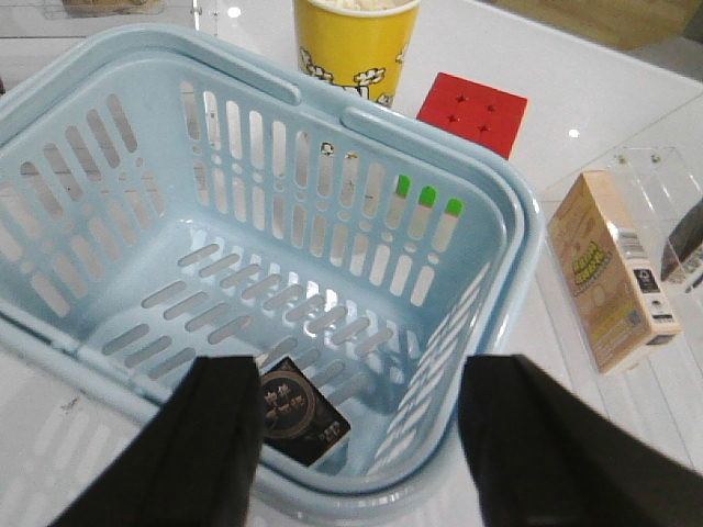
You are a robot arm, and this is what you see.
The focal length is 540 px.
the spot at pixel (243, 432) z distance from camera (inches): 3.7
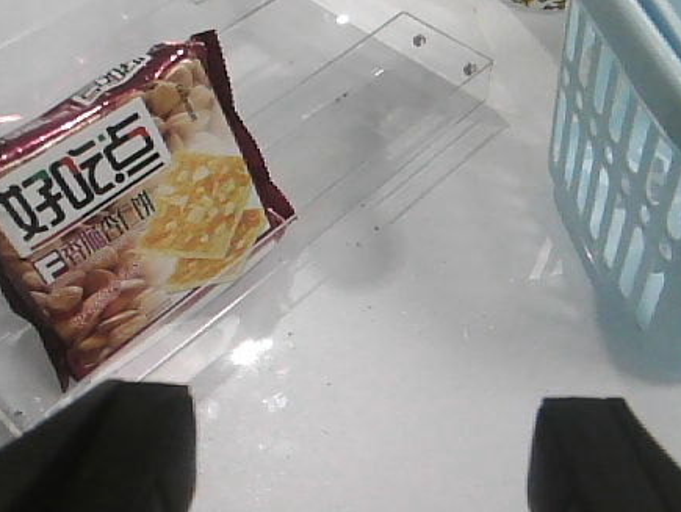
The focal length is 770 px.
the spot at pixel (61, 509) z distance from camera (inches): 3.4
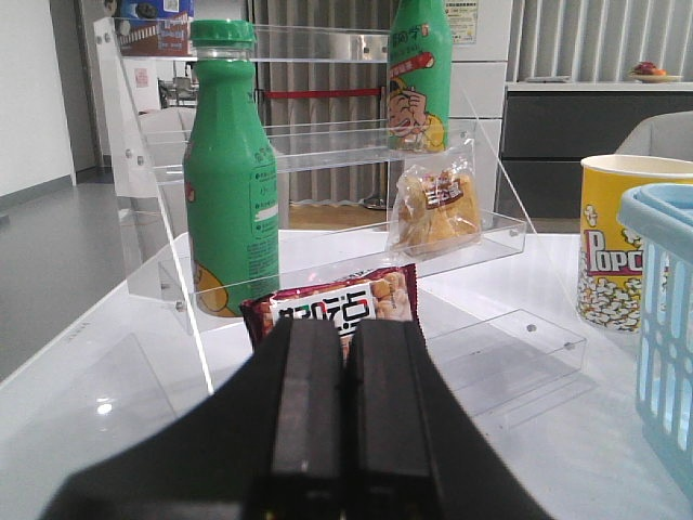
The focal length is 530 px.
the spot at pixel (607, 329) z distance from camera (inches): 23.1
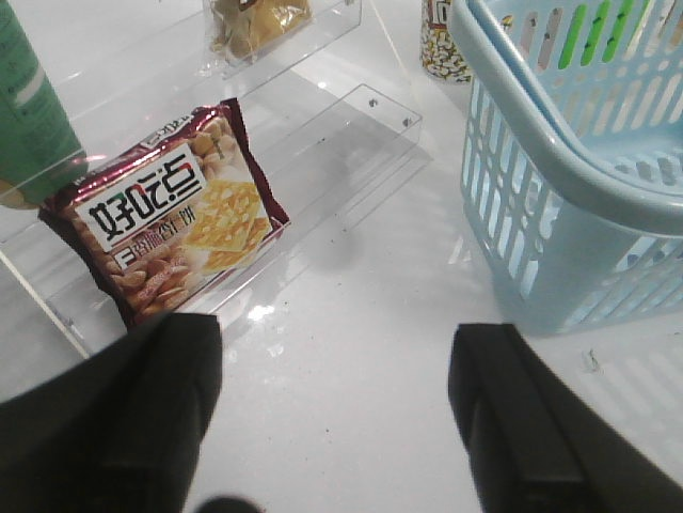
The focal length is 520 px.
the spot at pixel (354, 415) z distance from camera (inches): 14.1
